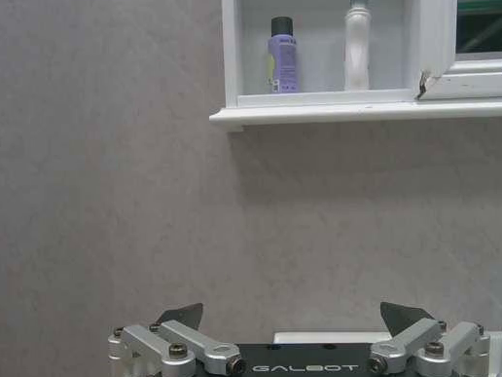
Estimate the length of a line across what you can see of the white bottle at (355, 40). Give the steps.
Actual size ≈ 3.4 cm
Endpoints: (346, 40), (369, 40)
Size in pixels = 369 - 346 = 23 px
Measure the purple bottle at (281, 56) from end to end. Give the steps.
Actual size ≈ 11.2 cm
Endpoints: (280, 16), (283, 92)
Size in pixels = sqrt((283 - 280)^2 + (92 - 16)^2) = 76 px
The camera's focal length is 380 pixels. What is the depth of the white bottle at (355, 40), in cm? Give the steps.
Depth = focal length * actual size / size in pixels = 380 * 3.4 / 23 = 56.2 cm
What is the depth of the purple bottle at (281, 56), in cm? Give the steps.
Depth = focal length * actual size / size in pixels = 380 * 11.2 / 76 = 56.0 cm
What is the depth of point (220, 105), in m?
0.65
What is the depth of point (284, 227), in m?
0.67
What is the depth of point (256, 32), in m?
0.63
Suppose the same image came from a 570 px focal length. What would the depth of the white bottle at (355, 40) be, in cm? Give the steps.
Depth = focal length * actual size / size in pixels = 570 * 3.4 / 23 = 84.3 cm
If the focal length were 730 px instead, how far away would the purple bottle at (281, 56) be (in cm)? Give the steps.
Depth = focal length * actual size / size in pixels = 730 * 11.2 / 76 = 107.6 cm
